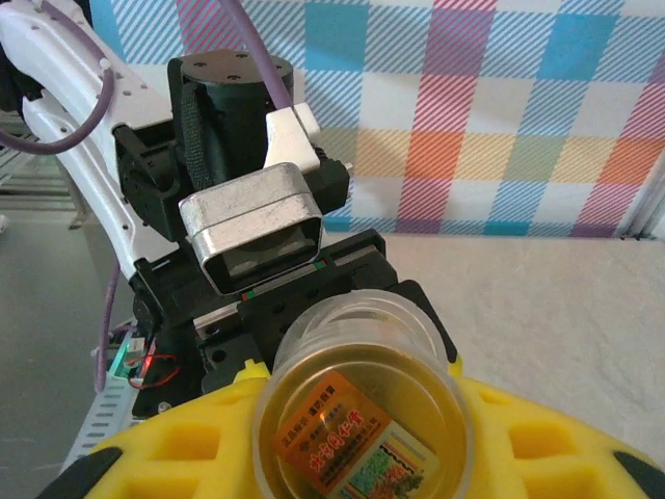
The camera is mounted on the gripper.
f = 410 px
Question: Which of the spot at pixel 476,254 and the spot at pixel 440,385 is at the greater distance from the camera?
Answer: the spot at pixel 476,254

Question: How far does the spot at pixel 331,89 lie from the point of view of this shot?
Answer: 619 millimetres

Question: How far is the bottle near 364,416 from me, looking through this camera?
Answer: 71 millimetres

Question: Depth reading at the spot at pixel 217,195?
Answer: 126 millimetres

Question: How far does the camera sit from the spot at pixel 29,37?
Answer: 314 millimetres

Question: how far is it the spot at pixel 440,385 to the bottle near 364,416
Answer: 14 millimetres

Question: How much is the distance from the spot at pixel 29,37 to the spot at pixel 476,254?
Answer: 622 millimetres

